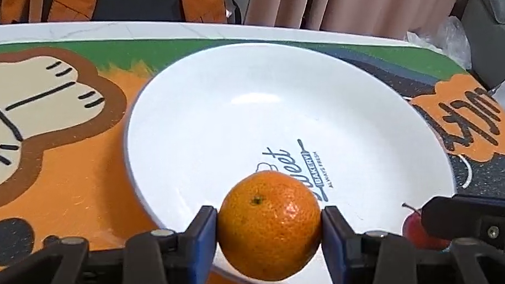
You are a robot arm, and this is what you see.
| the mandarin orange near x=269, y=225 width (real) | 33mm |
| range the white plate near x=253, y=103 to the mandarin orange near x=269, y=225 | 189mm |
| closest between the white plate near x=253, y=103 and the mandarin orange near x=269, y=225 | the mandarin orange |
